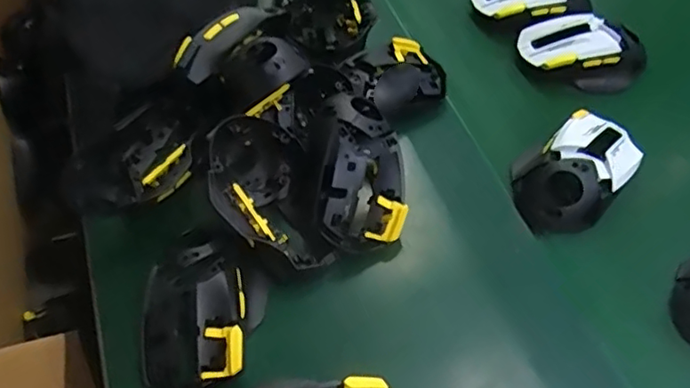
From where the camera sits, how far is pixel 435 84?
1.606 ft

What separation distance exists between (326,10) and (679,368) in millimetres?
394

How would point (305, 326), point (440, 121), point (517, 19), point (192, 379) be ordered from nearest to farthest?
point (192, 379)
point (305, 326)
point (440, 121)
point (517, 19)

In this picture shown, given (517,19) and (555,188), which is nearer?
(555,188)

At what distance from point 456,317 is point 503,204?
0.10 m

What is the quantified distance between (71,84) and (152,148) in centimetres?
7.9

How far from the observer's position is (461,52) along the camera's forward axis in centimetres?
56.8

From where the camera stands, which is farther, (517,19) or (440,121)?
(517,19)

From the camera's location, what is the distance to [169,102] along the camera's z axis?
1.498 ft

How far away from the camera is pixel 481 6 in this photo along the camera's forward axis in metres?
0.56

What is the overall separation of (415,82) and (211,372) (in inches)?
10.40

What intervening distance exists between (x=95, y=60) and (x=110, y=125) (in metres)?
0.05

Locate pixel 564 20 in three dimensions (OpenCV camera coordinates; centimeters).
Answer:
(19.6, -15.4, 53.4)

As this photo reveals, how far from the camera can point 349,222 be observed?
39.9 centimetres

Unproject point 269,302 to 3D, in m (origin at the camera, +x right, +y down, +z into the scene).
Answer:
(-0.050, 0.072, 0.396)

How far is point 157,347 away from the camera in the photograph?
361mm

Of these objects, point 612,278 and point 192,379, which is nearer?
point 192,379

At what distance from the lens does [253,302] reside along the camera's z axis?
39.2cm

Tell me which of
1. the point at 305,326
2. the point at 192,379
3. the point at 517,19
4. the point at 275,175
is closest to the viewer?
the point at 192,379

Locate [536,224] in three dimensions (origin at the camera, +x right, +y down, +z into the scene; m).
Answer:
(0.140, 0.022, 0.436)

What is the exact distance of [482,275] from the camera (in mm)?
416

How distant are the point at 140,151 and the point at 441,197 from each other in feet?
0.76

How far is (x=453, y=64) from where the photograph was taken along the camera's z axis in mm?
556
